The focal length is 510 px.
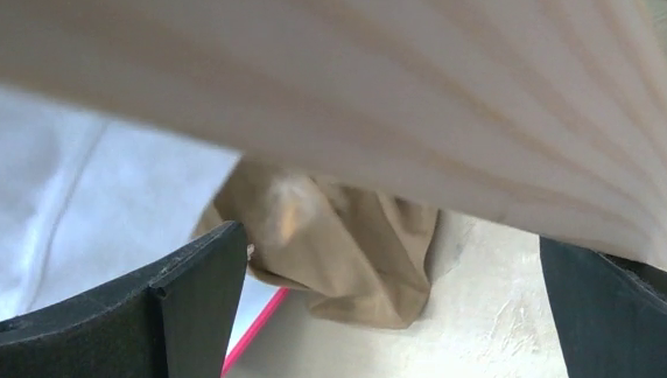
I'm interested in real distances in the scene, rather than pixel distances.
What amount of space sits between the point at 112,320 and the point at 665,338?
0.088 m

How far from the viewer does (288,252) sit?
1.142ft

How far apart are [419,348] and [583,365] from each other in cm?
27.8

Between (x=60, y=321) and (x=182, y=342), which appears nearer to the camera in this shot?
(x=60, y=321)

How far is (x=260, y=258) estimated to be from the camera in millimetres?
354

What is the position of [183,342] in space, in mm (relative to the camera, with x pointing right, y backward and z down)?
(-31, -110, 32)

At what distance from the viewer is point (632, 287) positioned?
86 mm

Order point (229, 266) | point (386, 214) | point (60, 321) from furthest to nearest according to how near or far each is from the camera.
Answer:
point (386, 214) → point (229, 266) → point (60, 321)

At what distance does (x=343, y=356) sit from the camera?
424 millimetres

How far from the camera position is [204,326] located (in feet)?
0.398

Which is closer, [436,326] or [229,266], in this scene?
[229,266]

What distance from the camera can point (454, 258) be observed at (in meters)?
0.367

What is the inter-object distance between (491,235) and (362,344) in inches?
5.61

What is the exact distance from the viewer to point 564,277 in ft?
0.396

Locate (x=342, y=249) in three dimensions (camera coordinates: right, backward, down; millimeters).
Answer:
(7, -348, 41)

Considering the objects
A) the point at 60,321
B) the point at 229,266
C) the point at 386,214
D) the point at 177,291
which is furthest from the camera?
the point at 386,214

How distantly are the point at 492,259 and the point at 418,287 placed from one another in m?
0.060

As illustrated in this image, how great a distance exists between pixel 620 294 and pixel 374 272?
278 millimetres

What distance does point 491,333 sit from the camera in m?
0.339

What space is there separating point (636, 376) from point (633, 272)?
0.020 meters

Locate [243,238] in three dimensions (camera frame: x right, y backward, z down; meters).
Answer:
(-0.025, -0.150, 0.014)

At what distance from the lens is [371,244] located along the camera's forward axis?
367 mm

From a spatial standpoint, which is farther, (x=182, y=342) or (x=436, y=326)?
(x=436, y=326)
